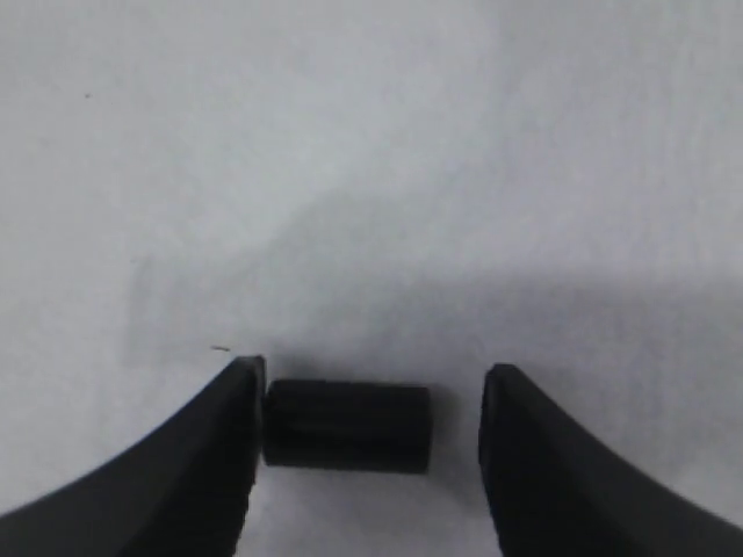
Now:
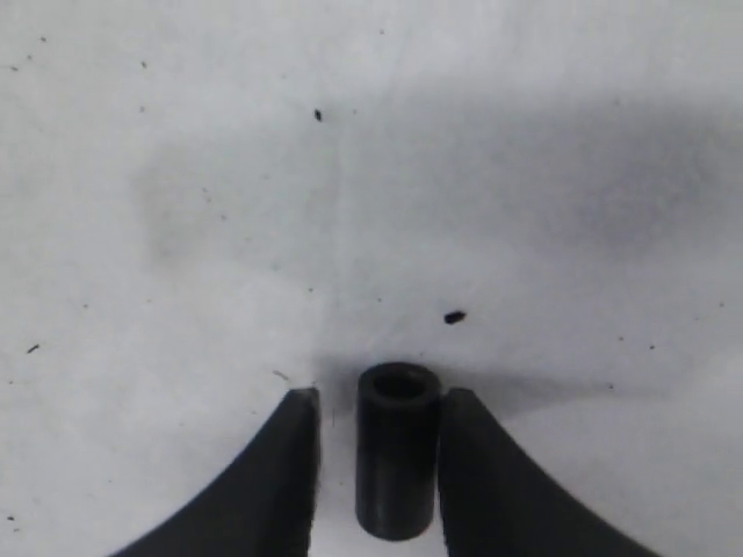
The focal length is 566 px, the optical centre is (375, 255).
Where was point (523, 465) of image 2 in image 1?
on the gripper
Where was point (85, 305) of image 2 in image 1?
out of view
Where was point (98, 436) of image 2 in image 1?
out of view
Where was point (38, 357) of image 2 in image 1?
out of view
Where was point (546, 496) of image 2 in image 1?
on the gripper
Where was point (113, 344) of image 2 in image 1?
out of view
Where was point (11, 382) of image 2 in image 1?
out of view
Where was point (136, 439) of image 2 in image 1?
out of view
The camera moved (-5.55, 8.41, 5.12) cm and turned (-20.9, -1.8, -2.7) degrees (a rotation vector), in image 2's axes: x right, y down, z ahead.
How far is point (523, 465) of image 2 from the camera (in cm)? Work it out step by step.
In image 1: it moves with the camera, so can't triangulate
Depth by eye ≈ 8.1 cm
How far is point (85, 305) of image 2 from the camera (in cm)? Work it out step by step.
In image 1: out of view, so can't triangulate
Depth by eye ≈ 12.8 cm
